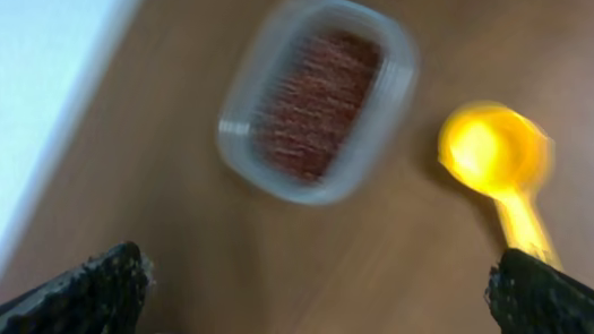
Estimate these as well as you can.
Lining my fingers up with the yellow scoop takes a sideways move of 14 cm right.
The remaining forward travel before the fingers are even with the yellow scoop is 19 cm.
